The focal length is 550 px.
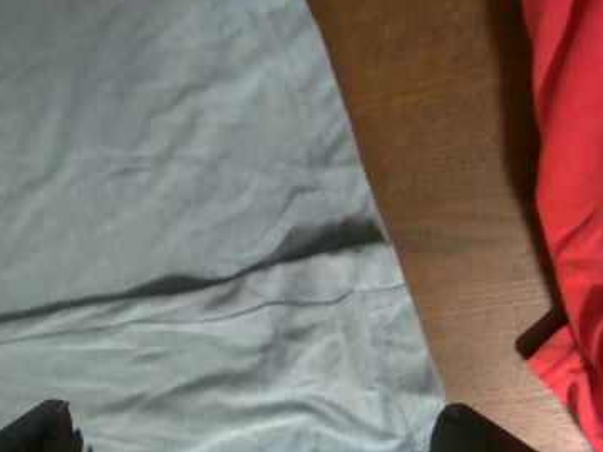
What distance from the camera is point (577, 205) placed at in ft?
0.70

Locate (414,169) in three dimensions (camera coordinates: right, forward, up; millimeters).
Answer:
(47, 236, 24)

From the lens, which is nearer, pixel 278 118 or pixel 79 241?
pixel 278 118

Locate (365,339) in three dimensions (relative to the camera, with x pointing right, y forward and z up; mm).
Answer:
(29, 253, -52)

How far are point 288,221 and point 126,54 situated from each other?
0.343ft

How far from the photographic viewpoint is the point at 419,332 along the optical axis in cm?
25.0

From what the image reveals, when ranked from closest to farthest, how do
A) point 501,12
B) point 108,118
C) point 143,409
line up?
point 501,12, point 108,118, point 143,409

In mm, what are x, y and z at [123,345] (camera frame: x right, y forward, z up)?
(-90, 265, -60)

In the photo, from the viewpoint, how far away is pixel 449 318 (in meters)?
0.25

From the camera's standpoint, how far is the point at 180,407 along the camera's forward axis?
0.884 feet

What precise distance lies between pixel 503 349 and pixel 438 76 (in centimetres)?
12.2

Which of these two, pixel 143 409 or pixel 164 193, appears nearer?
pixel 164 193

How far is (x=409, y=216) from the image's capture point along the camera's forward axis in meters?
0.24

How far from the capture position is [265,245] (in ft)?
0.81

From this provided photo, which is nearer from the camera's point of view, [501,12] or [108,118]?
[501,12]

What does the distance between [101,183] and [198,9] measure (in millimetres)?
91

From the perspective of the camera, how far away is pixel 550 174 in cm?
21.1

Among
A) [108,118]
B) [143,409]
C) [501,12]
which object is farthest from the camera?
[143,409]

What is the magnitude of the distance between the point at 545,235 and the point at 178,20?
0.18 m

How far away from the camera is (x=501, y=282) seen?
0.24 m

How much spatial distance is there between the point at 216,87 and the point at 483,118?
112 millimetres

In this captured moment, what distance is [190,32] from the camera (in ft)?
0.77

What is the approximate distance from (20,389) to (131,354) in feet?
0.23
